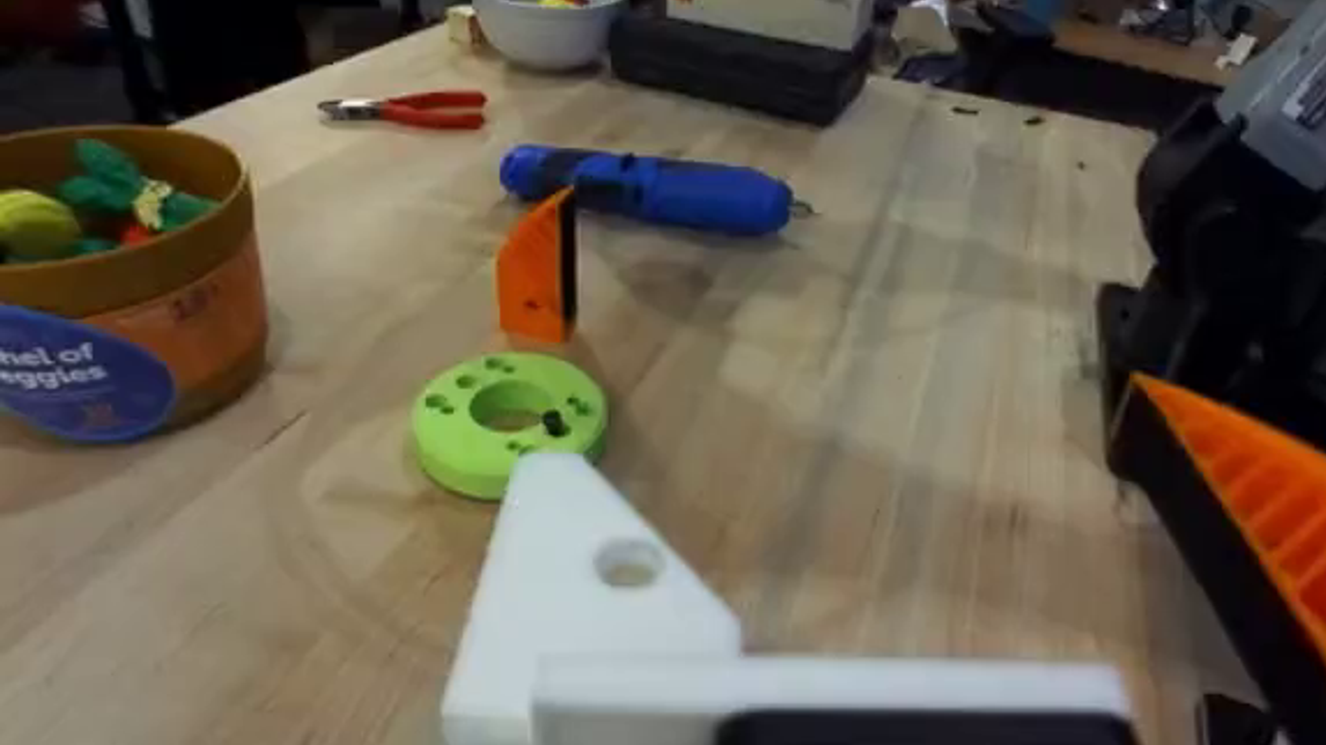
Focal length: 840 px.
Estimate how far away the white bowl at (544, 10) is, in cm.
78.5
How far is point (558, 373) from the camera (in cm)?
41.5
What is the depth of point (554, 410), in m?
0.395
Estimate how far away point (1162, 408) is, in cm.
20.0
